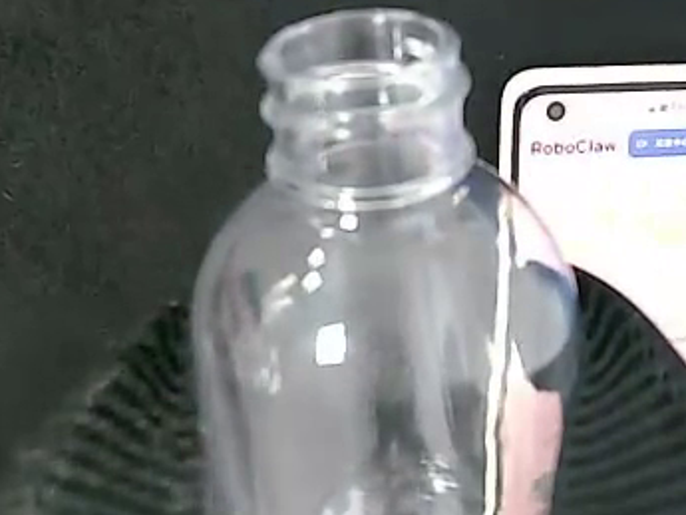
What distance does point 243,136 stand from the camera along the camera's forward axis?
222 millimetres

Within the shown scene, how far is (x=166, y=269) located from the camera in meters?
0.233

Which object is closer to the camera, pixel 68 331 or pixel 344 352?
pixel 344 352

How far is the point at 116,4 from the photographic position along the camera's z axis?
0.209 m

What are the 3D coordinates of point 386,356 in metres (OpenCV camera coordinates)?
(0.005, 0.012, 0.108)

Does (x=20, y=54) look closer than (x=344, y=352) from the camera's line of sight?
No

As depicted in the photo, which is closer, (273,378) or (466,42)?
(273,378)

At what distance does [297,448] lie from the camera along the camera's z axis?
4.31 inches

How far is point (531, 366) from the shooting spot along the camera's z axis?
11.0 cm

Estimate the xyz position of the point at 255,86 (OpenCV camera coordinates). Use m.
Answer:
(-0.021, -0.041, 0.218)

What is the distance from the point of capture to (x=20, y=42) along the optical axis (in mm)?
211

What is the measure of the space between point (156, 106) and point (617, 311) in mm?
137

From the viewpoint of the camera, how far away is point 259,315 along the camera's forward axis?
0.362 feet

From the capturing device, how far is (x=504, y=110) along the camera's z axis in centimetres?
21.9

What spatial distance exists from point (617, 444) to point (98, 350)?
16.8cm

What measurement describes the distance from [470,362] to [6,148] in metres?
0.150

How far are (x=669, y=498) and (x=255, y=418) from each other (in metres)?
0.047

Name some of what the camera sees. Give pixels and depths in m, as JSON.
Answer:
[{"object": "bottle", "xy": [372, 277], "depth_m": 0.107}]
